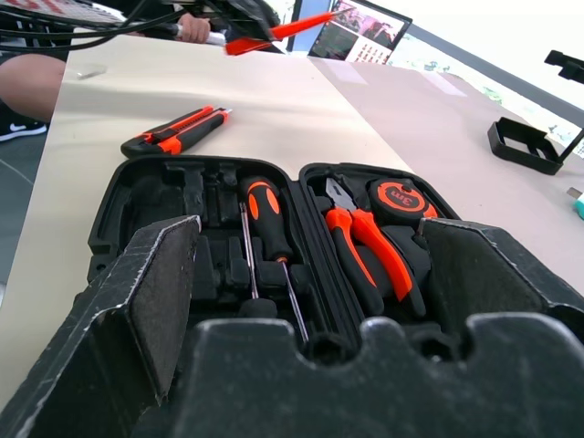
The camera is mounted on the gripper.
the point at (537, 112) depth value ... 75 cm.
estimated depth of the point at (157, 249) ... 7 cm.
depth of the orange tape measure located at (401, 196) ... 33 cm.
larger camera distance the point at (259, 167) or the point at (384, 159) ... The point at (384, 159).
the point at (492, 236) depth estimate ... 7 cm.
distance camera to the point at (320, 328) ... 21 cm.
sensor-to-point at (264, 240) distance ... 26 cm.
